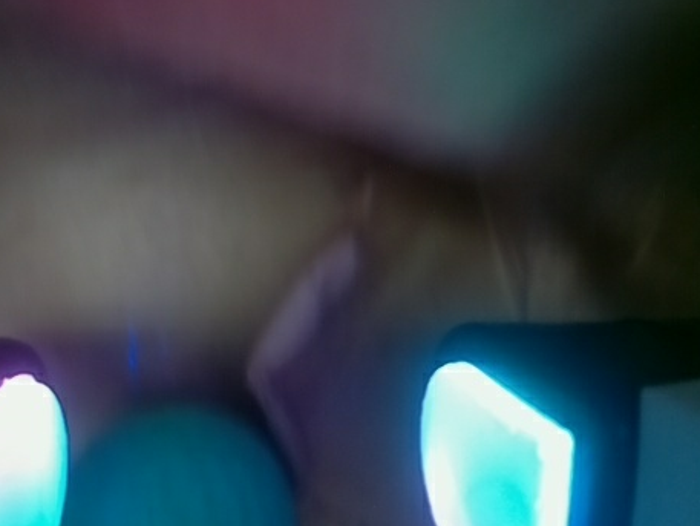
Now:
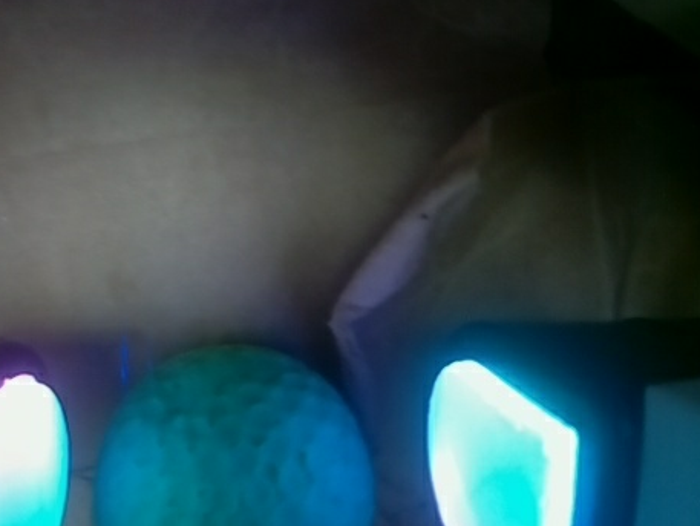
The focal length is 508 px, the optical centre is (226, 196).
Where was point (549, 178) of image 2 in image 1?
[447, 216]
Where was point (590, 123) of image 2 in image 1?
[477, 165]
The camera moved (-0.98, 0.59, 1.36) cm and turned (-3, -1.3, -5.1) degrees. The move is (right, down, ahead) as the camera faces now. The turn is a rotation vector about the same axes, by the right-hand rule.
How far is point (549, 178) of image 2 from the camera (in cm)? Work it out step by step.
In image 1: (447, 216)
Lens distortion: too large to triangulate
Estimated depth ≈ 8.3 cm
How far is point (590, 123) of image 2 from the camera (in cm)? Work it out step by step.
In image 1: (477, 165)
Lens distortion: too large to triangulate
Estimated depth ≈ 8.1 cm
